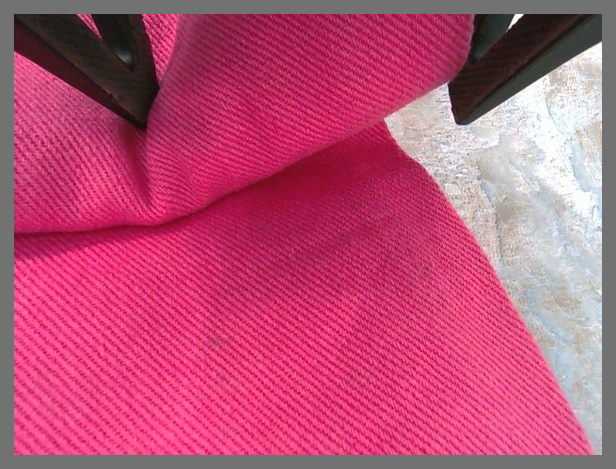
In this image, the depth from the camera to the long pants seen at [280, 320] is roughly nine centimetres.
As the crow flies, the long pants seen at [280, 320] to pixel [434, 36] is seven centimetres.
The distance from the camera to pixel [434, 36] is seven centimetres.
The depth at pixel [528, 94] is fourteen centimetres.
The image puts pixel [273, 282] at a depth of nine centimetres.
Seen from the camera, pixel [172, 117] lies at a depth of nine centimetres.
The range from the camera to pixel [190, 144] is nine centimetres.
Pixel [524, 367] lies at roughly nine centimetres from the camera.
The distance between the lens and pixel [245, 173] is nine centimetres.
